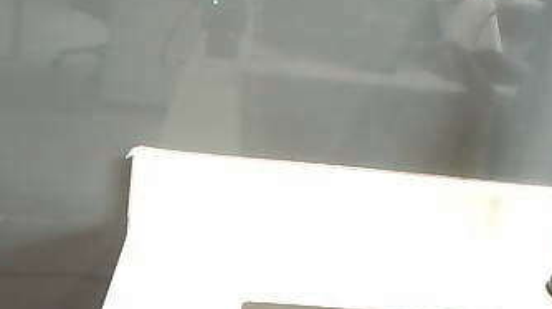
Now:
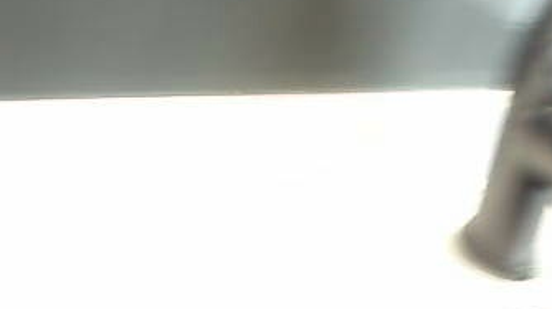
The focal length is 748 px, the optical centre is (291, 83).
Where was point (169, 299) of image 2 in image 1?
[351, 280]
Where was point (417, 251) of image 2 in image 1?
[519, 286]
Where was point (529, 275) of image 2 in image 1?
out of view
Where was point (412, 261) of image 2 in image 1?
[513, 290]
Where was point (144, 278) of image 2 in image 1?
[338, 269]
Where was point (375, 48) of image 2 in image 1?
[501, 150]
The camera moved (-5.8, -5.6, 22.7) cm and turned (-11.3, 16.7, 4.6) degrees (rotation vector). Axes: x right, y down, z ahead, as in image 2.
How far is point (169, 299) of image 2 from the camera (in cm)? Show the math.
Same point in image 1: (351, 280)
Lens distortion: small
With the camera's turn undone = (351, 280) rotated by (11.3, -16.7, -4.6) degrees = (141, 133)
Disparity in y = 133 - 299 = -166 px
Pixels from centre = 133 - 83 = 50 px
Depth = (focal length * move down - pixels from centre * move ahead) / disparity = (748 * (-5.6) - 50 * 22.7) / (-166) = (-4188.8 - 1135) / (-166) = -5323.8 / (-166) = 32.1 cm
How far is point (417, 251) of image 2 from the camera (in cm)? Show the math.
Same point in image 1: (519, 286)
Lens distortion: small
With the camera's turn undone = (519, 286) rotated by (11.3, -16.7, -4.6) degrees = (299, 119)
Disparity in y = 119 - 251 = -132 px
Pixels from centre = 119 - 83 = 36 px
Depth = (focal length * move down - pixels from centre * move ahead) / disparity = (748 * (-5.6) - 36 * 22.7) / (-132) = (-4188.8 - 817.2) / (-132) = -5006 / (-132) = 37.9 cm
